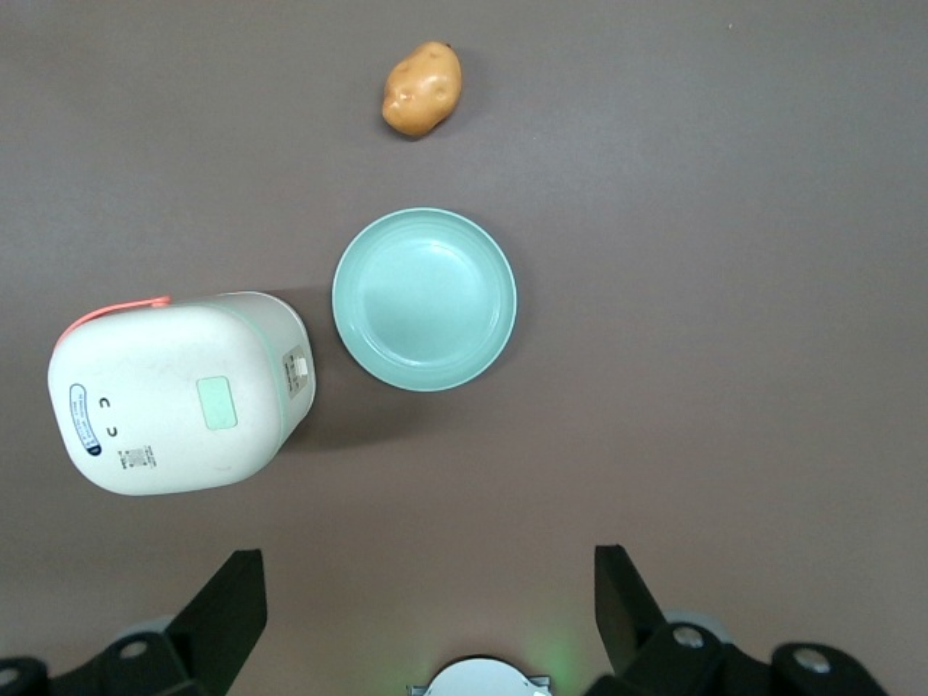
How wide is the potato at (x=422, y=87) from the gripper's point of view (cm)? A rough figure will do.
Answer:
about 9 centimeters
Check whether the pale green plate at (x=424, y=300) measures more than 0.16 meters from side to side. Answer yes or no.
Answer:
yes
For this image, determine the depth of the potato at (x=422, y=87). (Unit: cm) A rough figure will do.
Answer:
about 53 centimeters
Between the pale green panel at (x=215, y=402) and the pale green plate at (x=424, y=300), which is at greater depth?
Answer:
the pale green plate
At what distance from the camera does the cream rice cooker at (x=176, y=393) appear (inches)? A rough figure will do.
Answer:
about 18 inches
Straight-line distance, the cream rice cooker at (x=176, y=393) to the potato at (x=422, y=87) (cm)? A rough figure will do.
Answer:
about 36 centimeters
